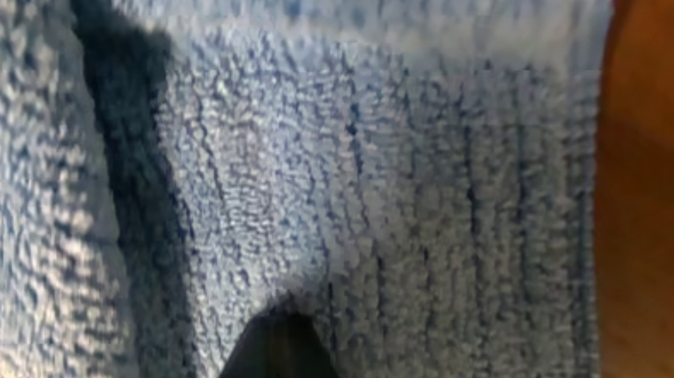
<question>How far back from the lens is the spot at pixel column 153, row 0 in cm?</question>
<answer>7.1</answer>
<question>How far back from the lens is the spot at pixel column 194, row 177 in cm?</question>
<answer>8.3</answer>
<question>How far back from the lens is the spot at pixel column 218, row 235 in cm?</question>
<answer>8.6</answer>
